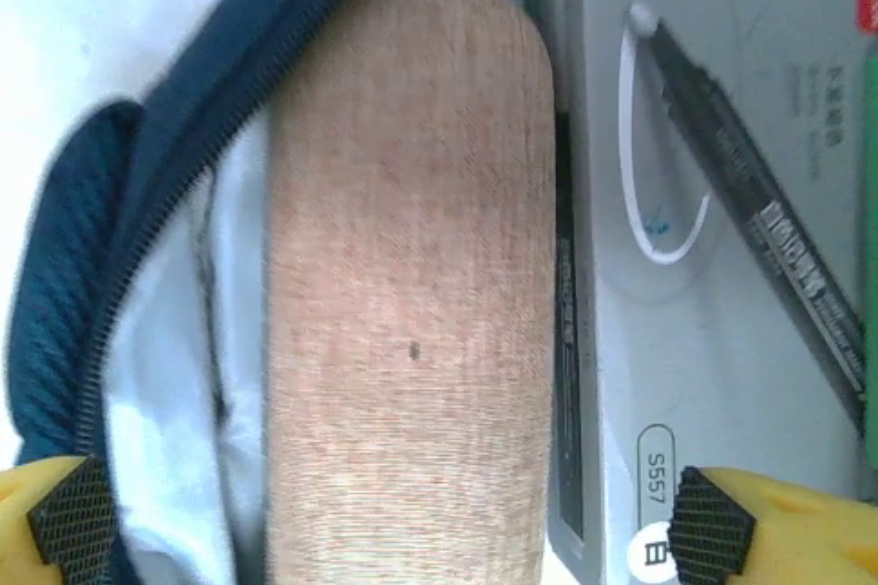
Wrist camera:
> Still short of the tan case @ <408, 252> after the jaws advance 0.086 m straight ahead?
No
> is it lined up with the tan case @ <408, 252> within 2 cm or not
Yes
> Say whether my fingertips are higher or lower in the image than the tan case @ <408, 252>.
Lower
